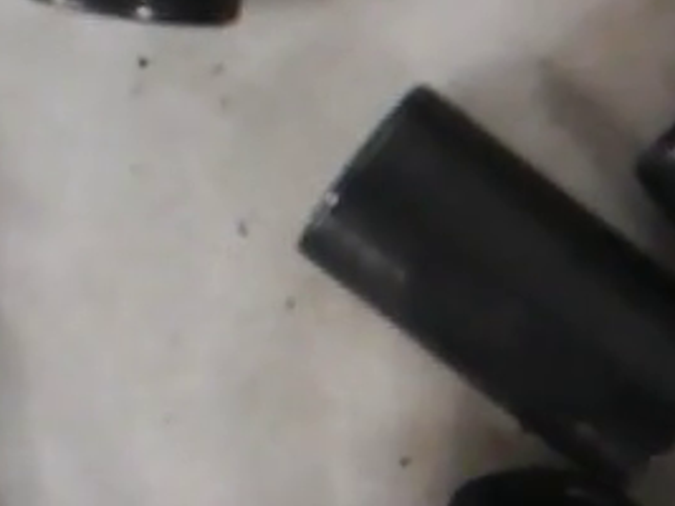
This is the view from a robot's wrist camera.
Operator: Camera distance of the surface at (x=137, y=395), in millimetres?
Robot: Roughly 125 millimetres from the viewpoint.
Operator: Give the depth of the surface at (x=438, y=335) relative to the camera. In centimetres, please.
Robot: It's 10.1 centimetres away.
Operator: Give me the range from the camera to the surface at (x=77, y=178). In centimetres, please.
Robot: The depth is 12.1 centimetres.
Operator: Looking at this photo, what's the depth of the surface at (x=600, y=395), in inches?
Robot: About 3.9 inches from the camera.
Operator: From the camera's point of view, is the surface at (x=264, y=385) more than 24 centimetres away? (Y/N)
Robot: N
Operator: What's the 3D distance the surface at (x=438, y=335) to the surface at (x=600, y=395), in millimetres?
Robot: Looks like 14 millimetres.
